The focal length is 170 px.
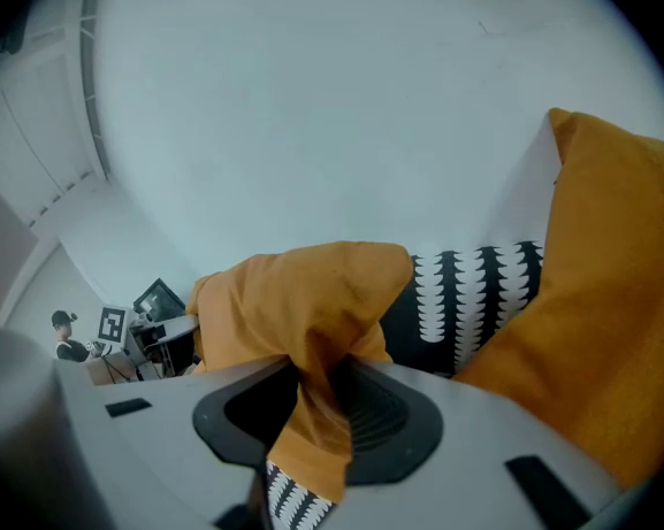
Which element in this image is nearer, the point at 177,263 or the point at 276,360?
the point at 276,360

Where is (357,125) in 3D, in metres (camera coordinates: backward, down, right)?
(-0.230, -0.215, 0.041)

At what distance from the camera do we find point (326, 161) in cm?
29.3

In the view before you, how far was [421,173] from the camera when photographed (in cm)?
23.4

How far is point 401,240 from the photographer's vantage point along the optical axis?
328 mm

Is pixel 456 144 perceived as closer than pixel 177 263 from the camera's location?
Yes

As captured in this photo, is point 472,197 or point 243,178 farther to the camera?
point 243,178

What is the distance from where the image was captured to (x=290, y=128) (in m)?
0.27

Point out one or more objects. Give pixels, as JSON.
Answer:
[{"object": "pillow", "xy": [300, 297]}]

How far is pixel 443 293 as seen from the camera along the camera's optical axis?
0.26 m

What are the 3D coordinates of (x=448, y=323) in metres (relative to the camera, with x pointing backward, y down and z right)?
(-0.271, 0.103, 0.208)

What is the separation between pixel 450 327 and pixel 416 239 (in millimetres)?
172

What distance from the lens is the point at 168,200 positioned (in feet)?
2.41

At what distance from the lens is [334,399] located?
95 mm

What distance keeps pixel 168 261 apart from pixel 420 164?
2553 millimetres

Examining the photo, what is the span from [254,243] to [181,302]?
4.654 feet

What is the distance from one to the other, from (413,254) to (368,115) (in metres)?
0.25

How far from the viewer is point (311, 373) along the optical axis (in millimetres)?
94
